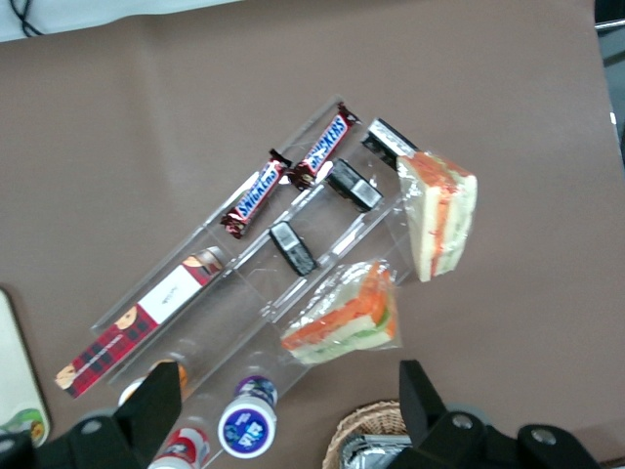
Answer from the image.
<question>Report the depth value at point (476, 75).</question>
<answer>607 millimeters</answer>
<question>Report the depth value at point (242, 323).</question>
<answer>588 millimeters</answer>
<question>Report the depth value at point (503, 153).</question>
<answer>609 millimeters</answer>
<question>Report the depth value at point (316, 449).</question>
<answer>598 millimeters</answer>
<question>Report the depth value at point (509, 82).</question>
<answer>609 millimeters</answer>
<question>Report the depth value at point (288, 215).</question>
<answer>588 millimeters</answer>
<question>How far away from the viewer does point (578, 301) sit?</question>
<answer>614 millimeters</answer>
